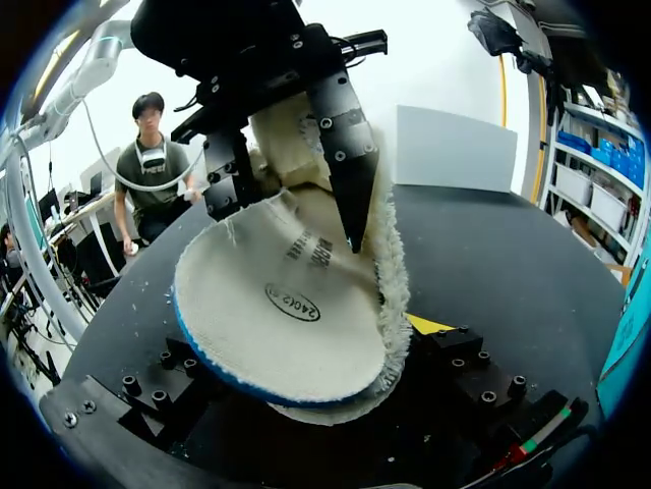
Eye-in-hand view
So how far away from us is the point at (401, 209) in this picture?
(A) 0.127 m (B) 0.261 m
B
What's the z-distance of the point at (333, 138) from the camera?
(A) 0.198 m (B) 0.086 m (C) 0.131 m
B
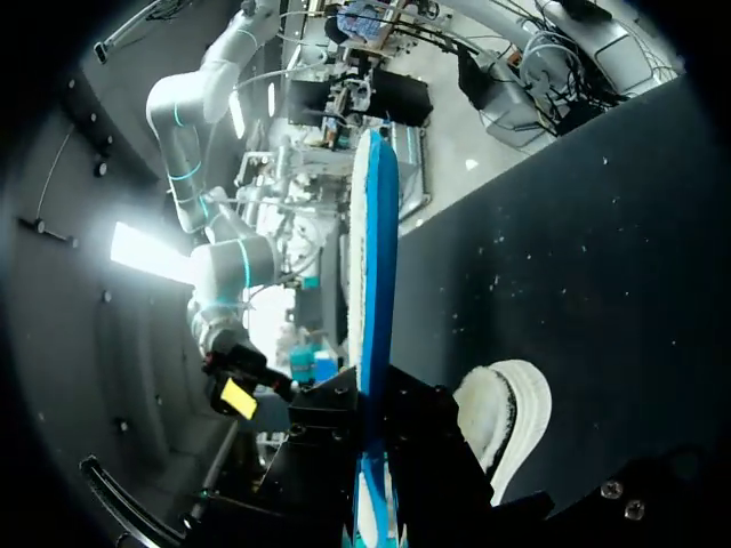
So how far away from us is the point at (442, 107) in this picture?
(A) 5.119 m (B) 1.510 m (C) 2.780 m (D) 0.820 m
B
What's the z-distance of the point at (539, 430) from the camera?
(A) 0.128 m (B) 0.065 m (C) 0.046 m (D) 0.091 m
A
